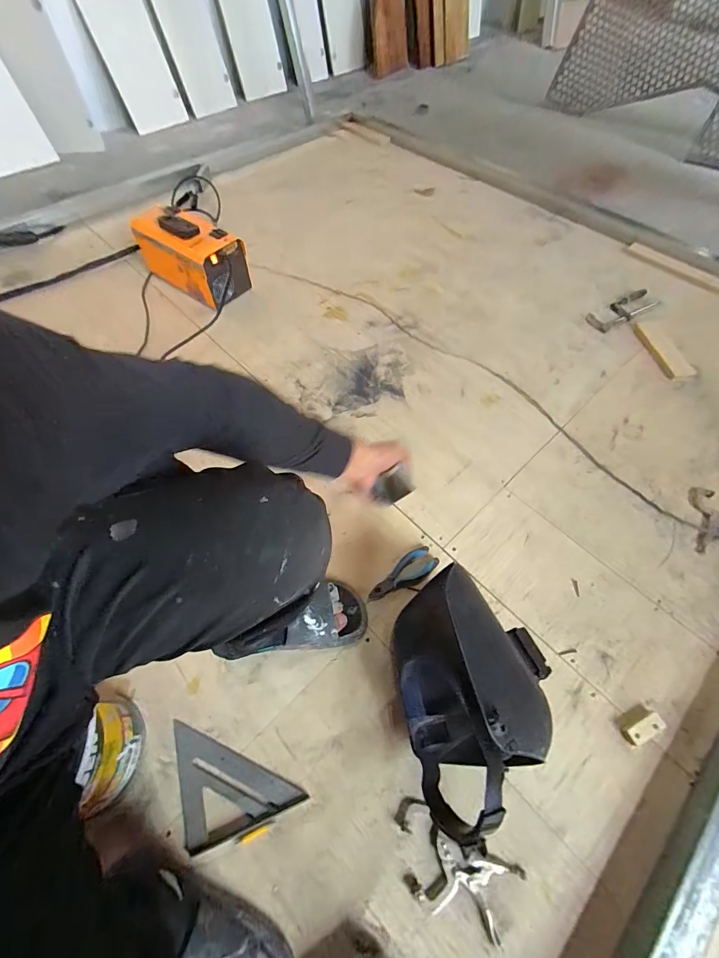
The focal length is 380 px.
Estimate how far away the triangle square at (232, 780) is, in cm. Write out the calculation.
Endpoints: (191, 726), (192, 857)
Actual size ≈ 20.3 cm
Size in the image = √((192 - 191)² + (857 - 726)²) = 131 px
Distance = focal length · actual size / size in the image = 380 · 20.3 / 131 = 58.9 cm
